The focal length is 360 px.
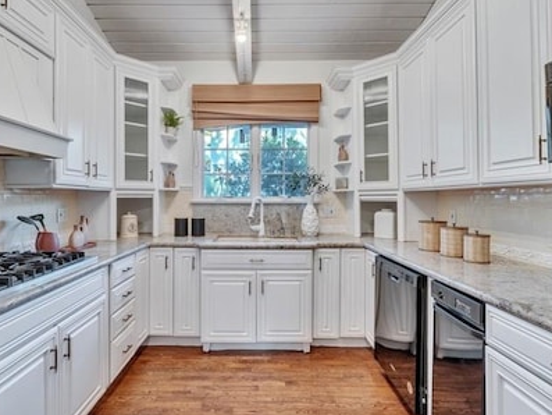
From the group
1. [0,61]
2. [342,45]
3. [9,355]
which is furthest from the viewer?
[342,45]

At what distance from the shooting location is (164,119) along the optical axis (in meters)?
3.41

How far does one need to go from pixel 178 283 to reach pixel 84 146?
131 cm

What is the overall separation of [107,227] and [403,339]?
2.46 meters

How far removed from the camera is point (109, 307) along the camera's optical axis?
2265 mm

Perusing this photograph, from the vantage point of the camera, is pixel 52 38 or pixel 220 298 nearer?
pixel 52 38

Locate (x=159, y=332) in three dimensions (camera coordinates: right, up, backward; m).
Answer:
(-1.00, -1.04, -3.00)

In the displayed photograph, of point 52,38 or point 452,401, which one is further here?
point 52,38

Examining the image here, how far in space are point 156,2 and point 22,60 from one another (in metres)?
1.53

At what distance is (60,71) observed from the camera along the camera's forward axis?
87.0 inches

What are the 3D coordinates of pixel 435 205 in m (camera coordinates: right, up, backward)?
(1.39, 0.03, -3.28)

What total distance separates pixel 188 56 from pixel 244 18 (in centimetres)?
103

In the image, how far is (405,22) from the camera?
11.0ft

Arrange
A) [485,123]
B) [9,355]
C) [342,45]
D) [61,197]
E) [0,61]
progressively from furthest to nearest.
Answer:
1. [342,45]
2. [61,197]
3. [485,123]
4. [0,61]
5. [9,355]

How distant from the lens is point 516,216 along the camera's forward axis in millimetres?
2310

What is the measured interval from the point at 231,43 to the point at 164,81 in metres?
0.77

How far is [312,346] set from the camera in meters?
3.16

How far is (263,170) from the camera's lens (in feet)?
12.4

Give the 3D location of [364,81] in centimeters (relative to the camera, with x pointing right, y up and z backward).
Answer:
(81, 117, -335)

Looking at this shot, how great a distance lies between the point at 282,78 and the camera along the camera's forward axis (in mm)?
3744

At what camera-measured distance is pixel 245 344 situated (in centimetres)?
308

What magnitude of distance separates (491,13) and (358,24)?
5.12 feet

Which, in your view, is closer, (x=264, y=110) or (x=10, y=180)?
(x=10, y=180)
